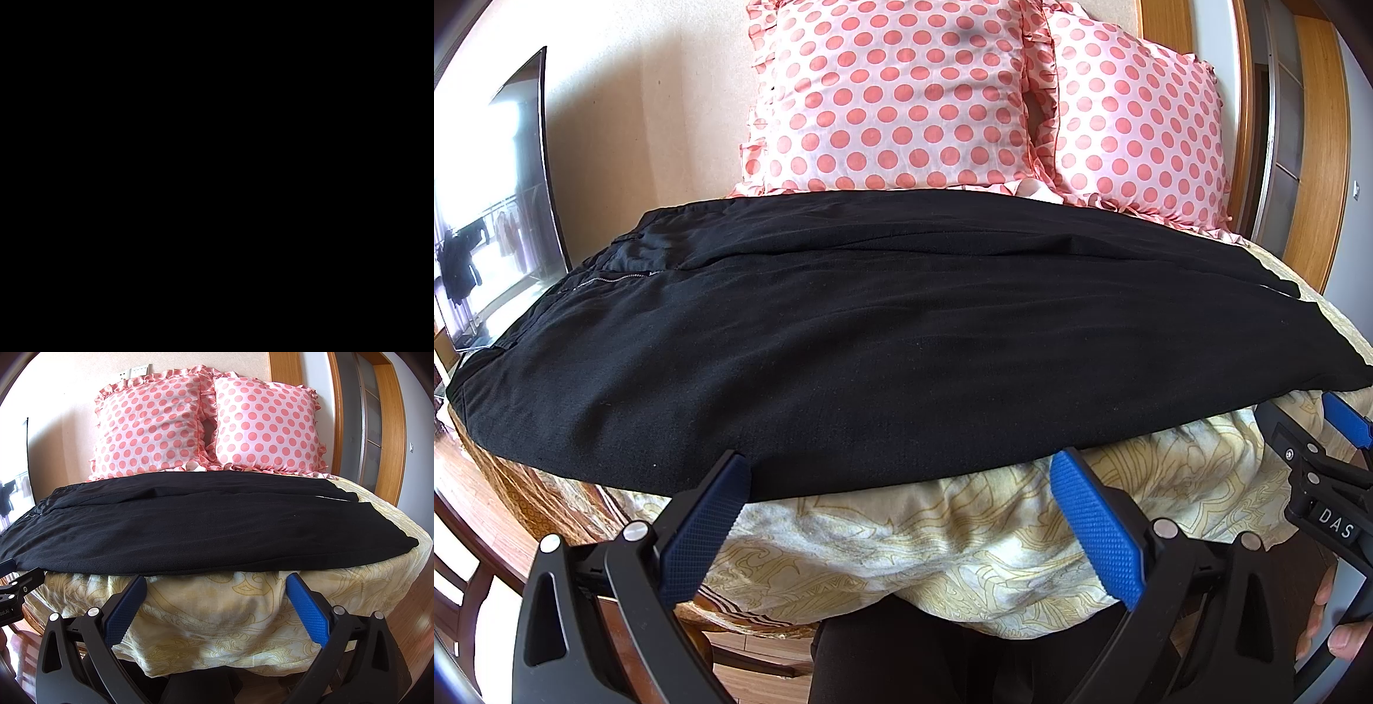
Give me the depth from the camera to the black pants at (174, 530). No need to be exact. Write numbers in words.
Seventeen centimetres.
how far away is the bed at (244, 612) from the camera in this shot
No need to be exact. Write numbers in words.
Ten centimetres.
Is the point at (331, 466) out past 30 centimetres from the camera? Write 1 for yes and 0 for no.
1
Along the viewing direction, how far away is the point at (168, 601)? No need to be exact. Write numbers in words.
Ten centimetres.
